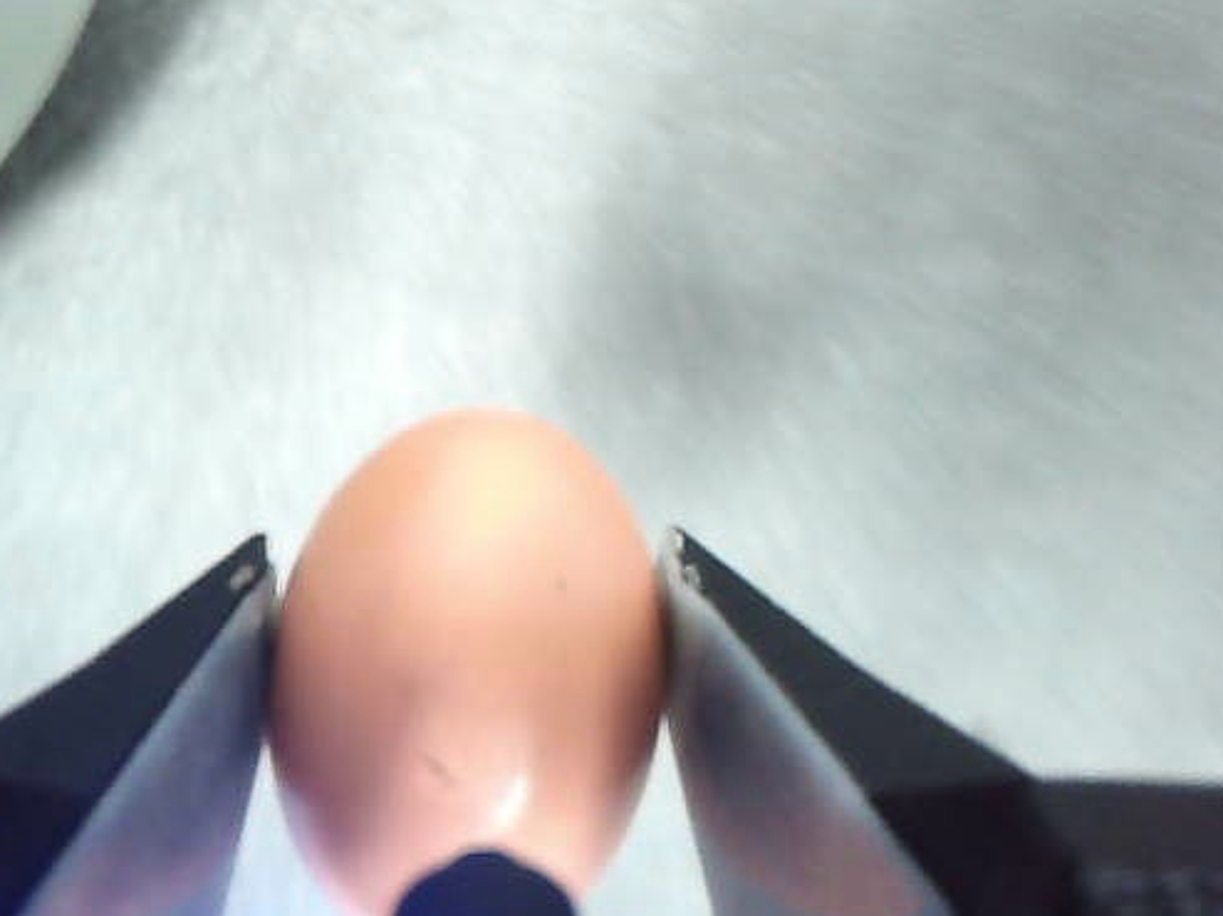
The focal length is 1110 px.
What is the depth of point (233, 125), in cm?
23.2
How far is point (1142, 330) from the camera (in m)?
0.221
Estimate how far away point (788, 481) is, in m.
0.224
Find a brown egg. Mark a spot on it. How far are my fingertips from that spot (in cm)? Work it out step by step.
Where the fingertips would meet: pixel (466, 563), depth: about 13.4 cm
Brown egg: pixel (466, 674), depth: about 11.8 cm
Ahead = object depth - fingertip depth = 11.8 - 13.4 = -1.6 cm
Right of the fingertips: about 0.0 cm
Down from the fingertips: about 0.9 cm
Distance = sqrt(ahead^2 + right^2 + down^2) = sqrt((-1.6)^2 + 0.0^2 + 0.9^2) = 1.8 cm
